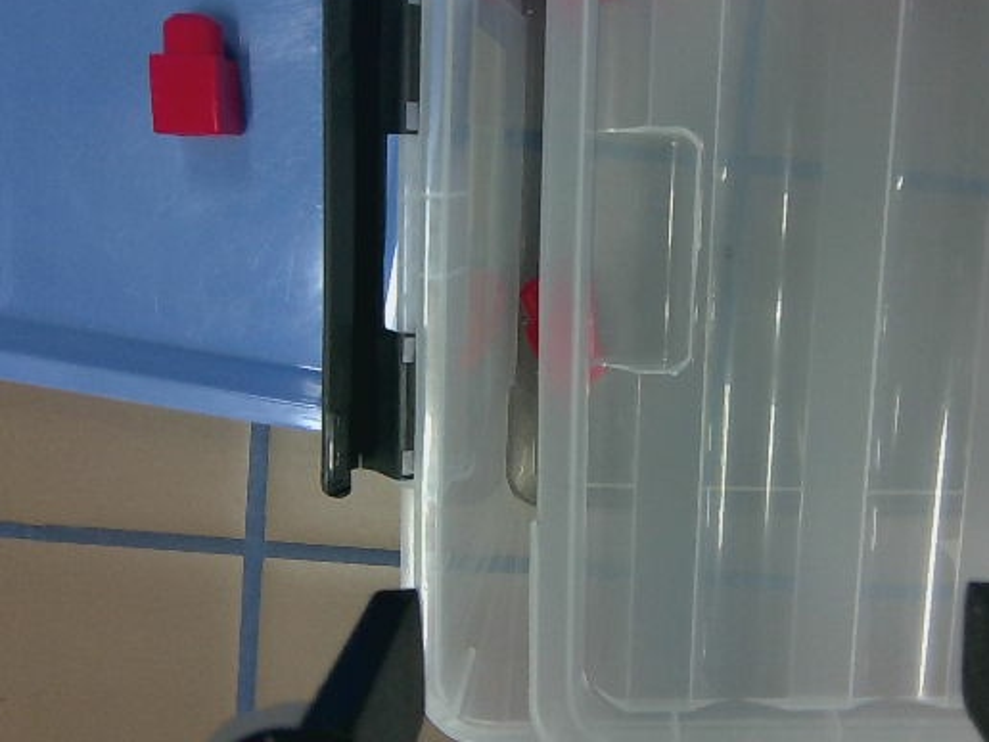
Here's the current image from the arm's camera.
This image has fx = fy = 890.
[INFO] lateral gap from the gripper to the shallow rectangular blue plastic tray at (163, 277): 25 centimetres to the left
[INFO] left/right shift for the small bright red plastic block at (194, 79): 21 centimetres to the left
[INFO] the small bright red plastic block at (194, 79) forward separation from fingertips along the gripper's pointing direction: 27 centimetres
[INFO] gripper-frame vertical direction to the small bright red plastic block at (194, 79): up
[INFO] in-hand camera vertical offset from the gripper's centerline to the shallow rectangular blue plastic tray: 3 centimetres up
